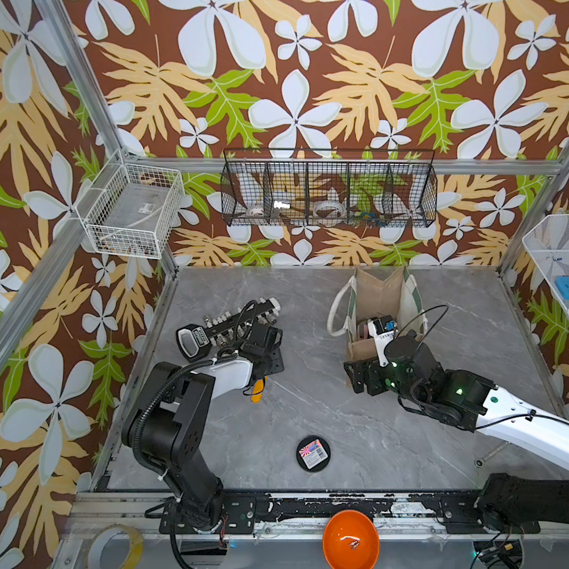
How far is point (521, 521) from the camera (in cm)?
61.9
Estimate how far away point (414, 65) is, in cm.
77.4
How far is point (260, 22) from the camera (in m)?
0.71
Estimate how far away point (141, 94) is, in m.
0.82
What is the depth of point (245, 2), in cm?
68.7
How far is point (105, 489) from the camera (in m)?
0.80
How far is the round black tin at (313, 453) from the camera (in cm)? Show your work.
Actual size: about 8.2 cm
Opposite edges: (296, 453), (330, 453)
Size in the image = 330 - 296 = 34 px
Focal length: about 350 px
Distance = focal length * actual size / size in the image = 350 * 8.2 / 34 = 84.4 cm
